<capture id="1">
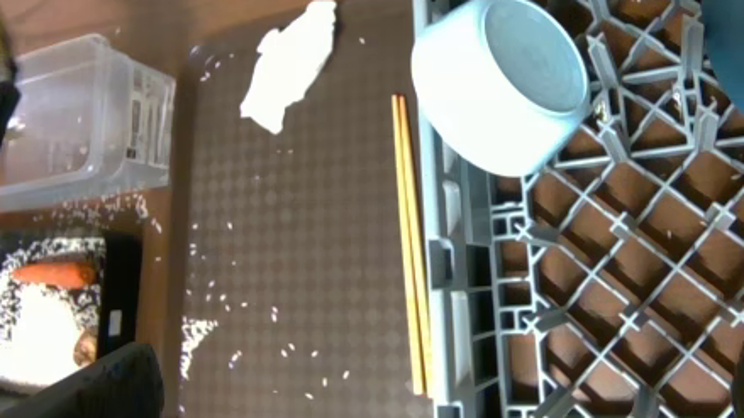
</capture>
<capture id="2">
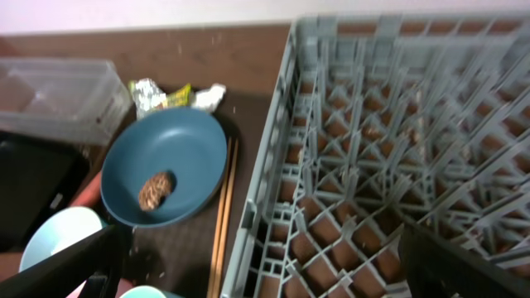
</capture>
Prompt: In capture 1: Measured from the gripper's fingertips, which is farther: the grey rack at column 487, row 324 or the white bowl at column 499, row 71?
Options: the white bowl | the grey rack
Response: the grey rack

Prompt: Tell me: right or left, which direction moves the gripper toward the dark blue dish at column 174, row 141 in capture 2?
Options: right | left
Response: left

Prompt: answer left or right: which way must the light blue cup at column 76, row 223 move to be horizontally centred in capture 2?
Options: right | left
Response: right

